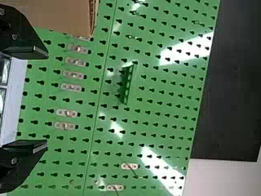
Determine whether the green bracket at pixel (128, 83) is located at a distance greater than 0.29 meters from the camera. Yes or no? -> yes
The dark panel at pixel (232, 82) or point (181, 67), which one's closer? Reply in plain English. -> Comparing how far point (181, 67) and the dark panel at pixel (232, 82) are from the camera, the nearer is point (181, 67).
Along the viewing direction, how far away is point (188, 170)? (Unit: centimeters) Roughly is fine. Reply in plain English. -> Point (188, 170) has a depth from the camera of 104 centimeters.
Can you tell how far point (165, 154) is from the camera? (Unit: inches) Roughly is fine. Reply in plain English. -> Point (165, 154) lies at roughly 33 inches from the camera.
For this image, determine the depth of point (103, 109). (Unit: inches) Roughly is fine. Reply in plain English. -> In camera coordinates, point (103, 109) has a depth of 29 inches.
